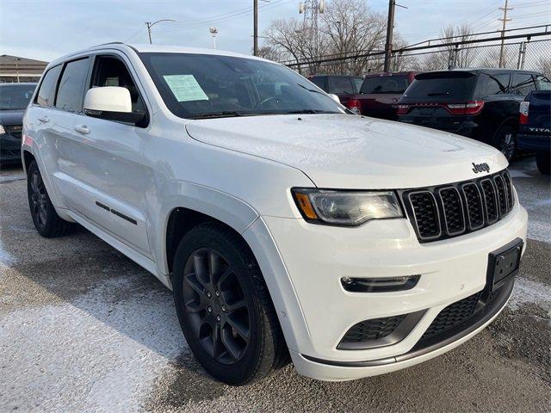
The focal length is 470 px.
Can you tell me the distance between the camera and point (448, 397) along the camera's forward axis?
2.29 meters

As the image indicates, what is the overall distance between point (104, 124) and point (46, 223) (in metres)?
1.91

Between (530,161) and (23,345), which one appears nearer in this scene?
(23,345)

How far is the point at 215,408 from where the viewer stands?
2.22m

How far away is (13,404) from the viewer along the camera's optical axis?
7.35 feet

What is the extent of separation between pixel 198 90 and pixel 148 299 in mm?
1498

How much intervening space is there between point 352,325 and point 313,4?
1593 inches

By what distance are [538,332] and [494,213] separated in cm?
110

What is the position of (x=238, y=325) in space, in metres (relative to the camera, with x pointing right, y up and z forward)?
(-0.18, -0.57, 2.23)

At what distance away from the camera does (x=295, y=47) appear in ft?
140

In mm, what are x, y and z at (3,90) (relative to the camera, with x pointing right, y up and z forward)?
(-5754, 2453, 9938)

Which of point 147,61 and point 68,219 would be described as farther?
point 68,219

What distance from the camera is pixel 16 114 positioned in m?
8.95

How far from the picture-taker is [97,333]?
9.43 feet

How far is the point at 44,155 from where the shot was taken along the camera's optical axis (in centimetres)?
431

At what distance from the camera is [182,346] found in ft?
8.98

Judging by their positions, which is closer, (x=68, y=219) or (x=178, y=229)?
(x=178, y=229)

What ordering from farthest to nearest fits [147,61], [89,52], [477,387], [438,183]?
[89,52], [147,61], [477,387], [438,183]

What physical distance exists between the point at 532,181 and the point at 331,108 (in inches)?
200

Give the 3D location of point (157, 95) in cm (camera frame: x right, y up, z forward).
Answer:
(-70, 66, 279)

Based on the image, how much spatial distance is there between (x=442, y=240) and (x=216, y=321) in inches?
45.7

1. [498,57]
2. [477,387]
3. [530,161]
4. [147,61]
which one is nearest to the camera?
[477,387]

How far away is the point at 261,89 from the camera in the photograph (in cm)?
331
